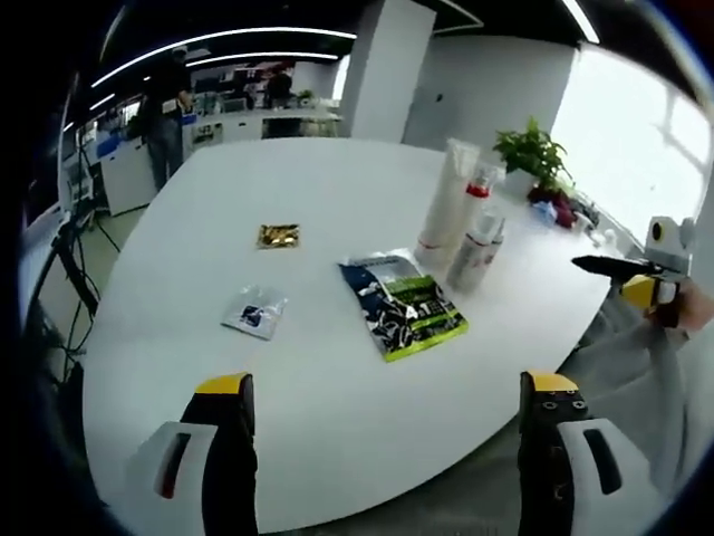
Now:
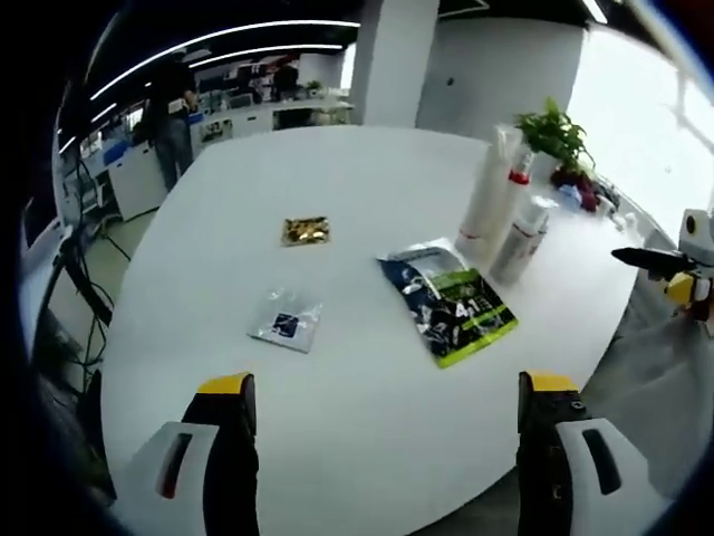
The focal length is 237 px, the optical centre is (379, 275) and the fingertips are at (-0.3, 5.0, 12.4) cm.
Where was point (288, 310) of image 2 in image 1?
[256, 303]
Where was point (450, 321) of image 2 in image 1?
[400, 321]
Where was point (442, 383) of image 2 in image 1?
[389, 376]
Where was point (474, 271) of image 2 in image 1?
[430, 278]
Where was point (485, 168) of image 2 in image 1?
[442, 181]
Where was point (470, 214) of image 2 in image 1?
[428, 226]
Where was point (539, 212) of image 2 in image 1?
[492, 223]
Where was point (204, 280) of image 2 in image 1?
[186, 275]
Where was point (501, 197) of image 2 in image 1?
[459, 209]
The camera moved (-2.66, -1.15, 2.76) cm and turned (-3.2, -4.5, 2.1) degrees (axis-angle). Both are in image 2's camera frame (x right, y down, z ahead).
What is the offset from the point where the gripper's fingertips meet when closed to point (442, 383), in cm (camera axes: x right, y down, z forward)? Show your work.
In image 1: (389, 376)
Lens distortion: too large to triangulate
Estimated depth ≈ 18.6 cm
Right of the camera ≈ 5.5 cm
Down from the camera ≈ 9.4 cm
Offset = (right, down, depth) − fingertips = (5.5, 9.4, 18.6) − (-0.3, 5.0, 12.4) = (5.8, 4.4, 6.2) cm
Between the fingers? no
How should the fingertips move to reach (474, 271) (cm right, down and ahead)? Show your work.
In image 1: (430, 278)
Lens distortion: too large to triangulate
Estimated depth ≈ 28.7 cm
Right of the camera ≈ 12.2 cm
Down from the camera ≈ -0.4 cm
Offset = (right, down, depth) − fingertips = (12.2, -0.4, 28.7) − (-0.3, 5.0, 12.4) = (12.5, -5.4, 16.3) cm
Between the fingers? no
